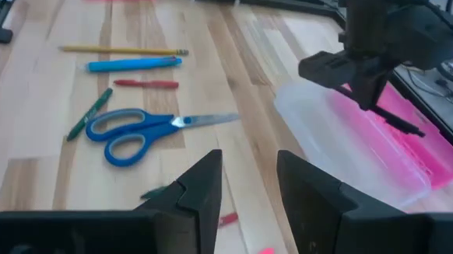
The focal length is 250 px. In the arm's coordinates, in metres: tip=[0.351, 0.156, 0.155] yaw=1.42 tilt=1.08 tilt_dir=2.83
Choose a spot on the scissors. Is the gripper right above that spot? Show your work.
Scissors: at (157, 126)
Going straight down, the gripper lands at: (186, 249)
Error right in the picture ≈ -0.050 m
Error up in the picture ≈ 0.134 m
Picture right, in the arm's axes = (cos(yaw), sin(yaw)) = (cos(1.42), sin(1.42)) = (0.150, 0.989)
Picture up, in the arm's axes = (-sin(yaw), cos(yaw)) = (-0.989, 0.150)
Move = error right * picture right + error up * picture up = -0.050 * (0.150, 0.989) + 0.134 * (-0.989, 0.150) = (-0.140, -0.029) m
Goal = tip + move = (0.351, 0.156) + (-0.140, -0.029) = (0.211, 0.127) m
Distance to move = sqrt((-0.140)^2 + (-0.029)^2) = 0.143 m
Lined up (within 0.02 m)? 0.143 >= 0.02, so no
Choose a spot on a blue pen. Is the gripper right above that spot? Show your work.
Blue pen: at (146, 63)
Going straight down, the gripper lands at: (186, 249)
Error right in the picture ≈ -0.085 m
Error up in the picture ≈ 0.246 m
Picture right, in the arm's axes = (cos(yaw), sin(yaw)) = (cos(1.42), sin(1.42)) = (0.150, 0.989)
Picture up, in the arm's axes = (-sin(yaw), cos(yaw)) = (-0.989, 0.150)
Move = error right * picture right + error up * picture up = -0.085 * (0.150, 0.989) + 0.246 * (-0.989, 0.150) = (-0.256, -0.047) m
Goal = tip + move = (0.351, 0.156) + (-0.256, -0.047) = (0.095, 0.109) m
Distance to move = sqrt((-0.256)^2 + (-0.047)^2) = 0.260 m
Lined up (within 0.02 m)? 0.260 >= 0.02, so no
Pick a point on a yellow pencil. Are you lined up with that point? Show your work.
Yellow pencil: at (72, 48)
Going straight down, the gripper lands at: (186, 249)
Error right in the picture ≈ -0.192 m
Error up in the picture ≈ 0.254 m
Picture right, in the arm's axes = (cos(yaw), sin(yaw)) = (cos(1.42), sin(1.42)) = (0.150, 0.989)
Picture up, in the arm's axes = (-sin(yaw), cos(yaw)) = (-0.989, 0.150)
Move = error right * picture right + error up * picture up = -0.192 * (0.150, 0.989) + 0.254 * (-0.989, 0.150) = (-0.280, -0.152) m
Goal = tip + move = (0.351, 0.156) + (-0.280, -0.152) = (0.071, 0.004) m
Distance to move = sqrt((-0.280)^2 + (-0.152)^2) = 0.319 m
Lined up (within 0.02 m)? 0.319 >= 0.02, so no
